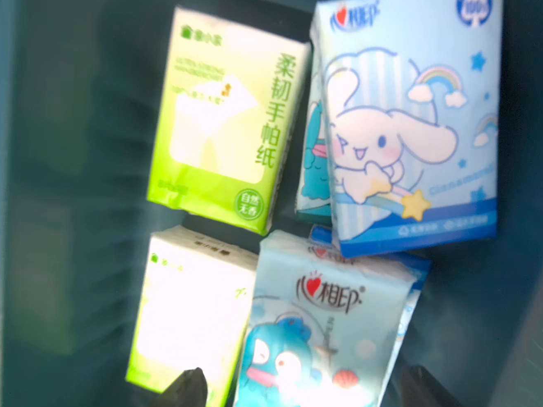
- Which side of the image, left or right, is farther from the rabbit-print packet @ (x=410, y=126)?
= left
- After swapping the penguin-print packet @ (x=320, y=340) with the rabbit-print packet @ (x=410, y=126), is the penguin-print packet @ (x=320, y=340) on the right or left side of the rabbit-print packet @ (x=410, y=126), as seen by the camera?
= right
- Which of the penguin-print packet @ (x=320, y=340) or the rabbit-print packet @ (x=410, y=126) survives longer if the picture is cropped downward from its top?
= the penguin-print packet
